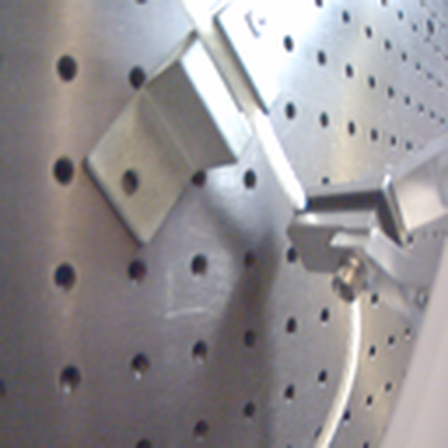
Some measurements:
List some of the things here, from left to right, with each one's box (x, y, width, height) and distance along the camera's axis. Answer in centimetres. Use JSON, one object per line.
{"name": "metal plate", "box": [0, 0, 448, 448], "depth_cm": 14.2}
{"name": "white cable", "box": [182, 0, 126, 210], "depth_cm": 12.9}
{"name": "metal plate", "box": [217, 0, 63, 112], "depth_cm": 11.4}

